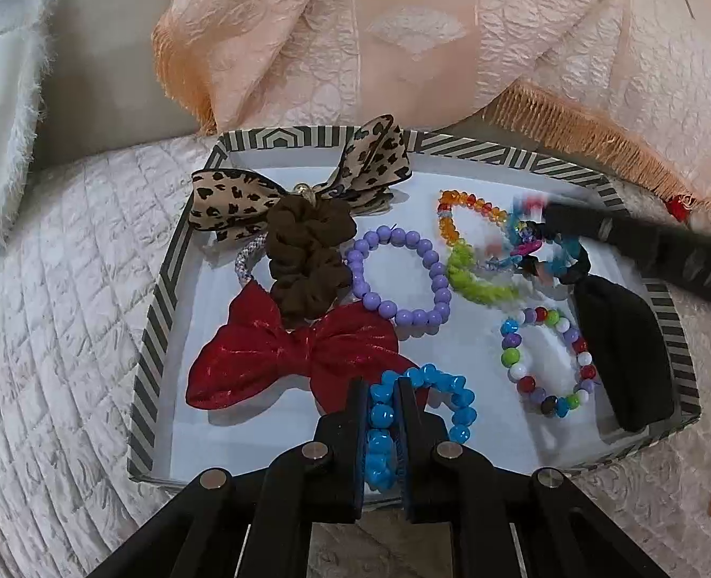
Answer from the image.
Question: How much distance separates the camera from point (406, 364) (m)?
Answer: Roughly 0.148 meters from the viewpoint.

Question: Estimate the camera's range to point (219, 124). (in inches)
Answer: Maybe 10.5 inches.

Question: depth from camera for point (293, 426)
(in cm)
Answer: I'd say 14.6 centimeters.

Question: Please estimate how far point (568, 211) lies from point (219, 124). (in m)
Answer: I get 0.293 meters.

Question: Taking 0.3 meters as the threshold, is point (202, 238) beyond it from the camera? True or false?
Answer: false

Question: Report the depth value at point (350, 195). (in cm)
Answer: 21.1 centimeters from the camera.

